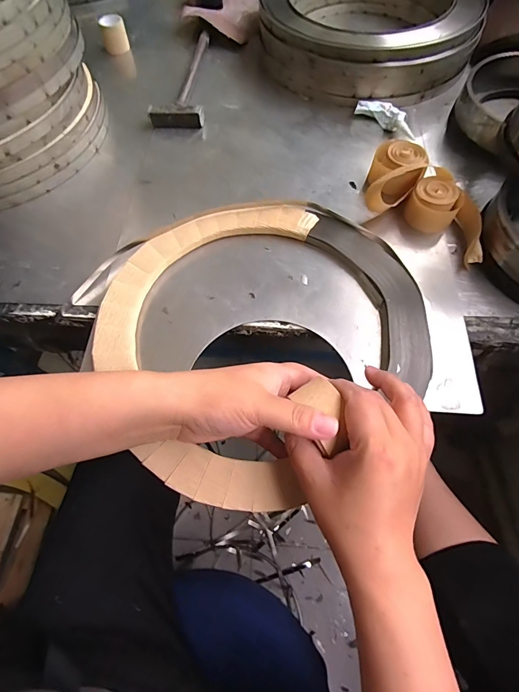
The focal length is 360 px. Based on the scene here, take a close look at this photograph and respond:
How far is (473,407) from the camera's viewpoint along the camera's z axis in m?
0.33

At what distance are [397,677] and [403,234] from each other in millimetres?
374

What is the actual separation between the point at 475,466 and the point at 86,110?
111.5 cm

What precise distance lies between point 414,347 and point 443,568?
0.781ft

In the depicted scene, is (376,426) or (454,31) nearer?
(376,426)

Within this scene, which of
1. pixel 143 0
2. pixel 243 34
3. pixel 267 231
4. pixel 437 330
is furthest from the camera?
pixel 143 0

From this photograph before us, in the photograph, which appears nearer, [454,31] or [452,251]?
[452,251]

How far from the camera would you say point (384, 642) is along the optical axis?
0.724 feet

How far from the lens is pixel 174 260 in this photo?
0.39 meters

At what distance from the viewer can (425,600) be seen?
23.6 centimetres

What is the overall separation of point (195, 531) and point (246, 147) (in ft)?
2.93

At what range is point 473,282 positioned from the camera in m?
0.38

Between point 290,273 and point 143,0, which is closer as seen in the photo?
point 290,273

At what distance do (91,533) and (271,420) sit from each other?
13.83 inches

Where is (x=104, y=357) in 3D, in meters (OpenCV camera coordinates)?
(-0.144, 0.010, 0.334)

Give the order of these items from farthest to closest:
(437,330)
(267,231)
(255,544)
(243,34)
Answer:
(255,544) → (243,34) → (267,231) → (437,330)

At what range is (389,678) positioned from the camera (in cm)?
21.7

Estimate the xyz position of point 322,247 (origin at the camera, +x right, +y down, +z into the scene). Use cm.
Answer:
(6.8, -10.7, 39.2)

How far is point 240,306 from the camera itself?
0.37 metres

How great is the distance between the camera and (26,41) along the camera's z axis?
13.66 inches

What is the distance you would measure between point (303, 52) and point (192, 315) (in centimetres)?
40.0

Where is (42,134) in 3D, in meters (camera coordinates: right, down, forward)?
(-0.249, -0.243, 0.403)

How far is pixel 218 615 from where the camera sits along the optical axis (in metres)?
0.49
